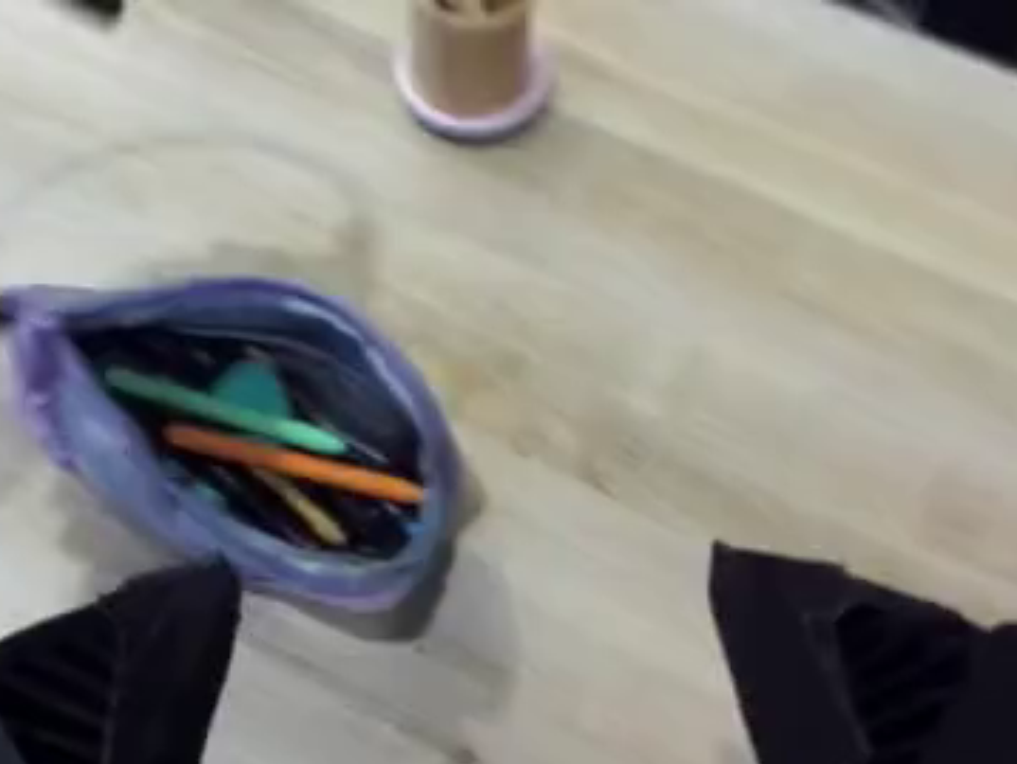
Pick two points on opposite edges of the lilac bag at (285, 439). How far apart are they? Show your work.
Physical span: about 17.8 cm
Endpoints: (14, 368), (459, 485)
Span in pixels = sqrt((459 - 14)^2 + (485 - 368)^2) = 460 px
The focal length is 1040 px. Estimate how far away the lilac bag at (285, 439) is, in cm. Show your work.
Depth = focal length * physical span / span in pixels = 1040 * 17.8 / 460 = 40.2 cm
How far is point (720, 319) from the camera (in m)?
0.508
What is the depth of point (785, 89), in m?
0.551
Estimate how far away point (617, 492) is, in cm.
48.0
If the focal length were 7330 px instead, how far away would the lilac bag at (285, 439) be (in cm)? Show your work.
Depth = focal length * physical span / span in pixels = 7330 * 17.8 / 460 = 283.6 cm
